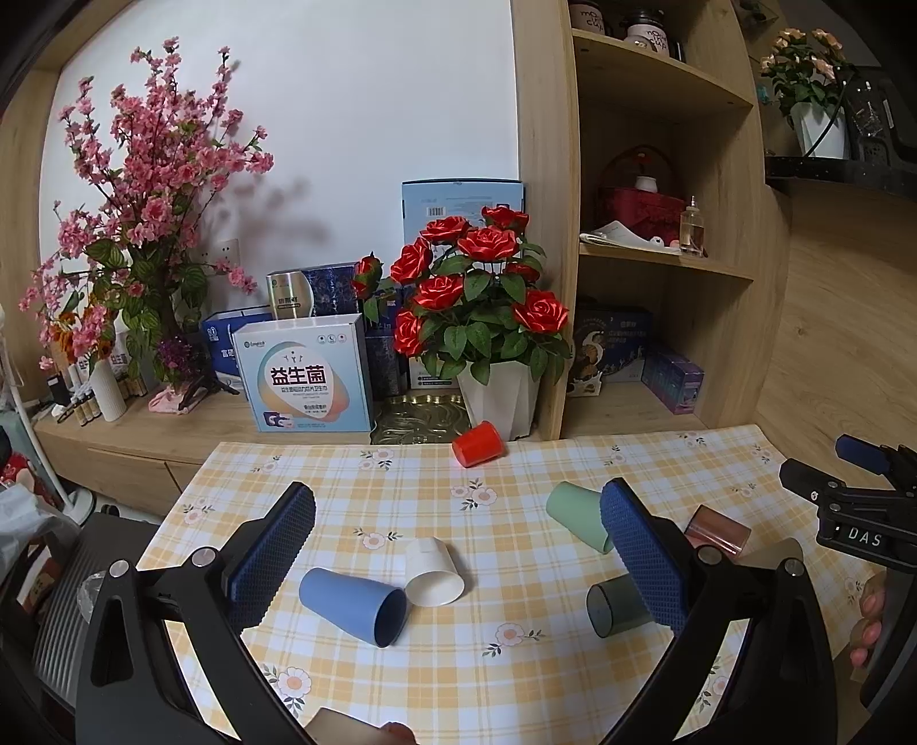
Query: If the arm slides the blue cup near (367, 609) to the left in the image, does that move it away from or toward the green cup near (571, 505)? Format: JSON
Result: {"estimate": "away from"}
Query: If the photo is rotated 90 degrees clockwise, which ends up farther right: the white cup near (434, 583) or the red cup near (479, 446)? Format: JSON
Result: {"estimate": "the red cup"}
